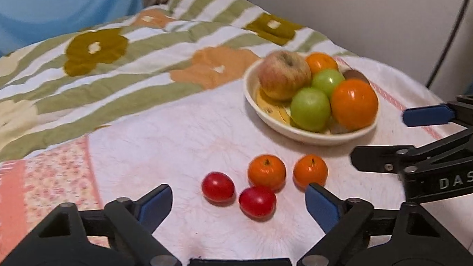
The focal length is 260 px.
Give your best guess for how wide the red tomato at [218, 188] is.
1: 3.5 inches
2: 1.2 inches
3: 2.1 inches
2
